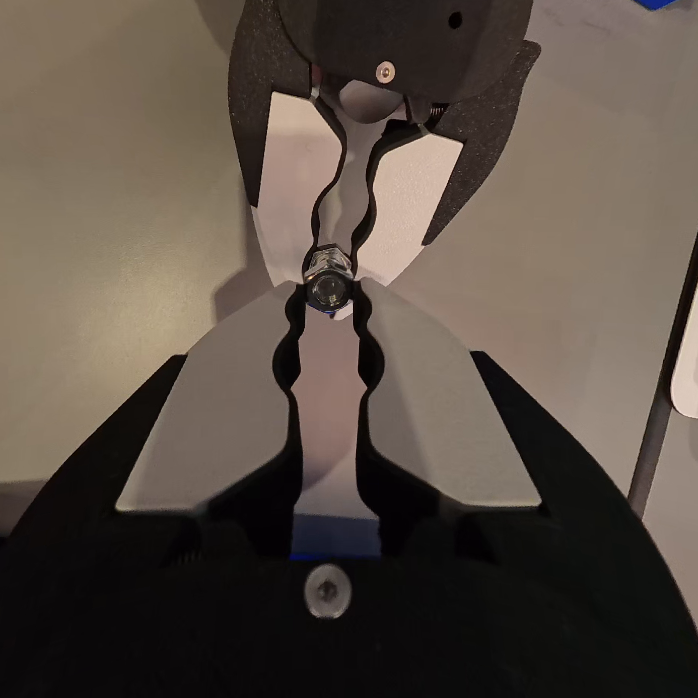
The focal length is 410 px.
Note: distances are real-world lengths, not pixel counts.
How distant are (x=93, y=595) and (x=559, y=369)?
325mm

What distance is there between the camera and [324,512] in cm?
28.0

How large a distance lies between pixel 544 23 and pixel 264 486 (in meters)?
0.339

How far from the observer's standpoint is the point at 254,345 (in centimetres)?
9.8

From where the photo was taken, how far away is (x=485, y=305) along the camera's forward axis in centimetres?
28.7

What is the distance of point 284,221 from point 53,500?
113mm

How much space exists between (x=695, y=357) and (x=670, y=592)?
0.384 m

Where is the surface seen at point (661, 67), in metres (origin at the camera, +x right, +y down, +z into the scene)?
(0.233, -0.213, 0.293)

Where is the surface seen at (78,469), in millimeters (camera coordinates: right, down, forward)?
(-47, 20, 70)

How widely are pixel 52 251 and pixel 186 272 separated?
0.066m

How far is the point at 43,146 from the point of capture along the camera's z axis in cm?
18.8

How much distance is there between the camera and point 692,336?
0.348 metres

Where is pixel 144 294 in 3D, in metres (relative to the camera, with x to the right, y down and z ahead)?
(-0.114, -0.032, 0.218)

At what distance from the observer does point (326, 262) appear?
0.138 metres

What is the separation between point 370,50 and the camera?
11.0 cm

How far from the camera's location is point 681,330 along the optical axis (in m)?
0.352

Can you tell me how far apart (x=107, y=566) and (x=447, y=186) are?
13.9cm

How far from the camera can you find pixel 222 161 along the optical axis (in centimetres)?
21.5
